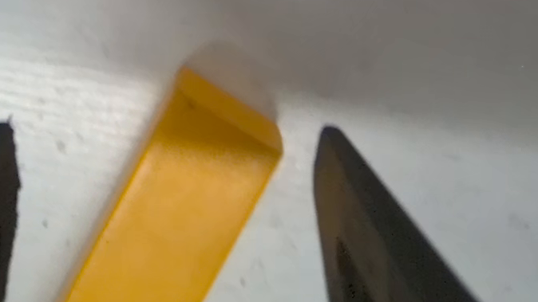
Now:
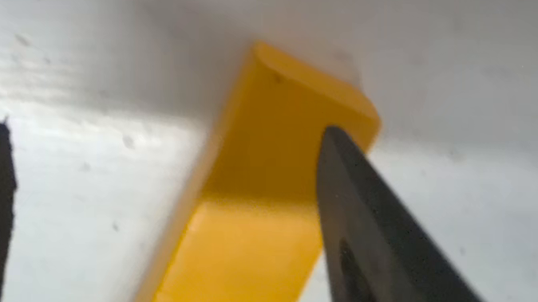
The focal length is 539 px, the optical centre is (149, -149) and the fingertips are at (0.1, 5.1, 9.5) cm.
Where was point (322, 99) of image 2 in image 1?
[229, 125]
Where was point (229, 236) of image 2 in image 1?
[138, 243]
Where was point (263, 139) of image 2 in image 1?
[176, 155]
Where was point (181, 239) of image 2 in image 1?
[98, 241]
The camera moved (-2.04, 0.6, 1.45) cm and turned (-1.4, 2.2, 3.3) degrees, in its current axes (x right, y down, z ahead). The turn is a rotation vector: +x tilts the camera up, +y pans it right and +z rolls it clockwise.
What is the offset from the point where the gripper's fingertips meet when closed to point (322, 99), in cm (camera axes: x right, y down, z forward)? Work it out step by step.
Same point in image 1: (229, 125)
Lens distortion: small
Without the rotation = (229, 125) rotated by (1.4, -2.2, -3.3) degrees = (222, 103)
Disparity in x = 222 - 322 = -100 px
Pixels from centre = 222 - 149 = 73 px
Depth = (focal length * move right - pixels from centre * move ahead) / disparity = (539 * (-2.04) - 73 * 1.45) / (-100) = (-1099.56 - 105.85) / (-100) = -1205.41 / (-100) = 12.1 cm
Right of the camera ~ 3.9 cm
Down from the camera ~ 5.2 cm
Offset = (right, down, depth) - fingertips = (3.9, 5.2, 12.1) - (0.1, 5.1, 9.5) = (3.8, 0.1, 2.6) cm
Between the fingers? no
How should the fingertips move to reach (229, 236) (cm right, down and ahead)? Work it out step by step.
Same point in image 1: (138, 243)
Lens distortion: small
Without the rotation = (138, 243) rotated by (1.4, -2.2, -3.3) degrees = (140, 224)
Disparity in x = 140 - 229 = -89 px
Pixels from centre = 140 - 149 = -9 px
Depth = (focal length * move right - pixels from centre * move ahead) / disparity = (539 * (-2.04) - (-9) * 1.45) / (-89) = (-1099.56 - (-13.05)) / (-89) = -1086.51 / (-89) = 12.2 cm
Right of the camera ~ 1.8 cm
Down from the camera ~ 8.2 cm
Offset = (right, down, depth) - fingertips = (1.8, 8.2, 12.2) - (0.1, 5.1, 9.5) = (1.7, 3.1, 2.7) cm
Between the fingers? no
